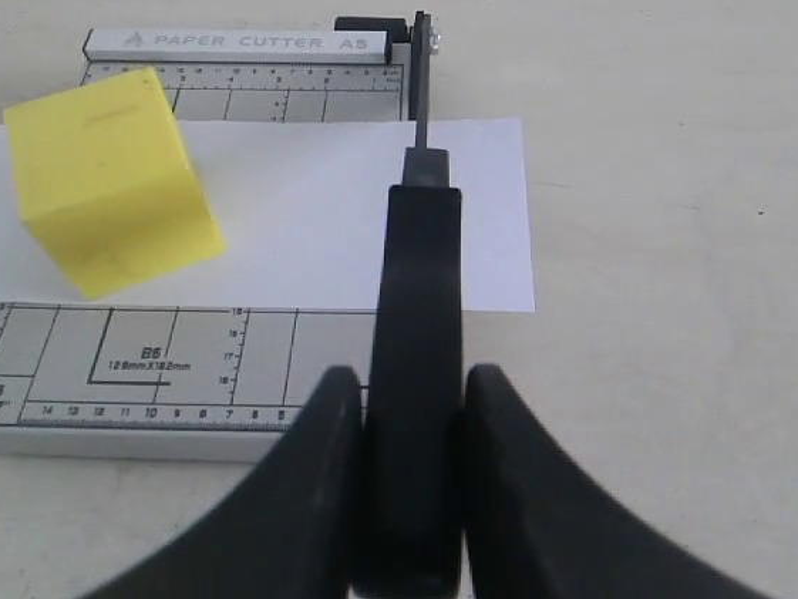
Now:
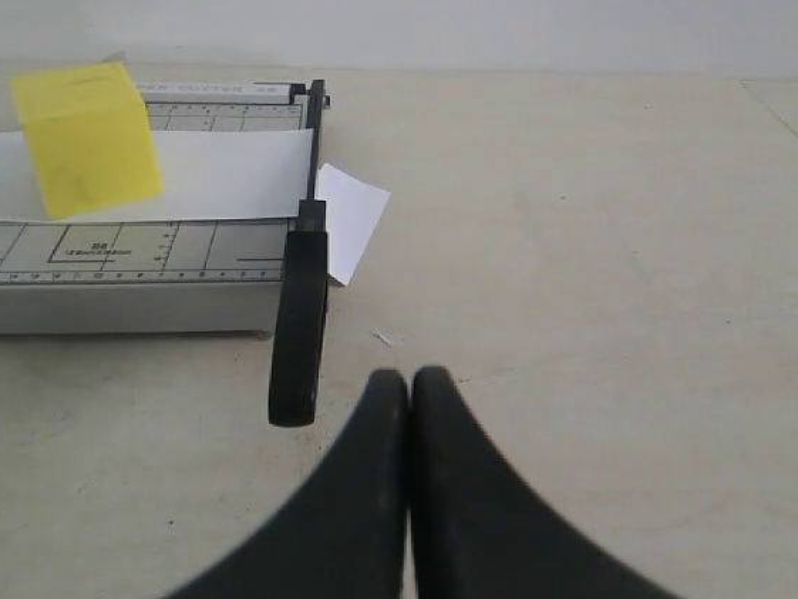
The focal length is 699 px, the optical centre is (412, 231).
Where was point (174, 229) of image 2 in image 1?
[243, 321]
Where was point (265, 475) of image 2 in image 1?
out of view
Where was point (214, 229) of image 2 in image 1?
[293, 323]
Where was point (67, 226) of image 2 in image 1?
[110, 312]
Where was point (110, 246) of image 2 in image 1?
[163, 354]
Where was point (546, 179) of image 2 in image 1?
[738, 176]
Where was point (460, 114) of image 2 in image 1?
[614, 42]
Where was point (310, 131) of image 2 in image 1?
[413, 125]
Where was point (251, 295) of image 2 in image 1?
hidden
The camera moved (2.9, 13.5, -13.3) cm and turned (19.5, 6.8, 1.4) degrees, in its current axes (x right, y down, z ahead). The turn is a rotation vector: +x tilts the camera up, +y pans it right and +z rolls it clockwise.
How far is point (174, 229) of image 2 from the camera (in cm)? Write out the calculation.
In image 1: (243, 321)
Lens distortion: small
Without the rotation = (243, 321) rotated by (-19.5, -6.8, -1.4) degrees = (132, 600)
Disparity in y = 600 - 229 = 371 px
Pixels from centre = 600 - 231 = 369 px
Depth = (focal length * move down - pixels from centre * move ahead) / disparity = (699 * 13.5 - 369 * (-13.3)) / 371 = (9436.5 - (-4907.7)) / 371 = 14344.2 / 371 = 38.7 cm
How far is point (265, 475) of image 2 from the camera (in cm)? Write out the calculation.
In image 1: out of view, so can't triangulate
Estimated depth: about 30.7 cm
